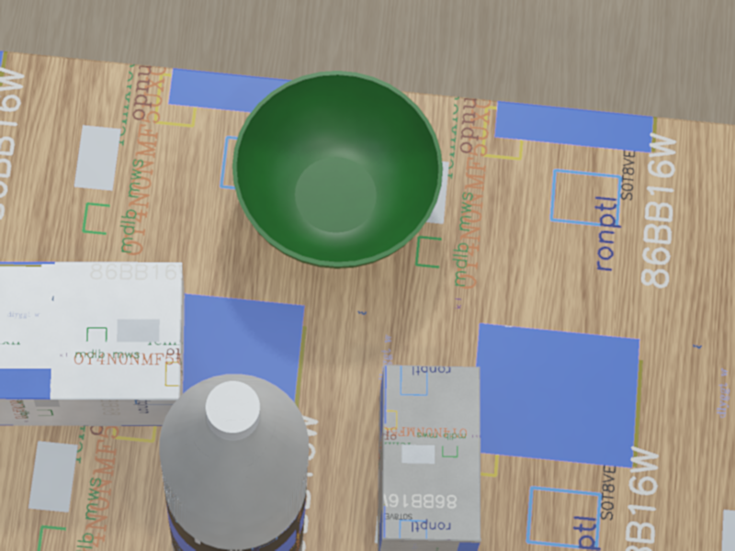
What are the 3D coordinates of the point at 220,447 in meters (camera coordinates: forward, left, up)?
(1.450, 0.083, -0.098)

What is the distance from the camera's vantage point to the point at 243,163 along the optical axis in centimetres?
177.2

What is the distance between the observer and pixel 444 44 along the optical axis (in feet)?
8.59

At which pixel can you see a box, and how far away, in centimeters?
(429, 458), 166.7 centimeters

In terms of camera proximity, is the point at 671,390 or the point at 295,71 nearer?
the point at 671,390

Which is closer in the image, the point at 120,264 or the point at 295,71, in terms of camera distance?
the point at 120,264

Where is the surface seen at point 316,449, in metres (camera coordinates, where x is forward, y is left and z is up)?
(1.745, 0.035, -0.119)

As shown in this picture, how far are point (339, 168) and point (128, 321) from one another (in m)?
0.21

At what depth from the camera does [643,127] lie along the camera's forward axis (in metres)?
1.84

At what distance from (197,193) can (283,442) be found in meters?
0.37

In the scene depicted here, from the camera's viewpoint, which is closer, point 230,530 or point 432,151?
point 230,530

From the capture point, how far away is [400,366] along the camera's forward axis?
5.535 feet

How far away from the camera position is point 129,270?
5.632 feet

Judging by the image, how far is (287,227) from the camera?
70.43 inches

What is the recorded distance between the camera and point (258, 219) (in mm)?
1768

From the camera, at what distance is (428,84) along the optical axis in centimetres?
260.1

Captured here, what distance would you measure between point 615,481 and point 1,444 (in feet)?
1.37

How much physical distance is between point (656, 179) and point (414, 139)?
17.8 centimetres
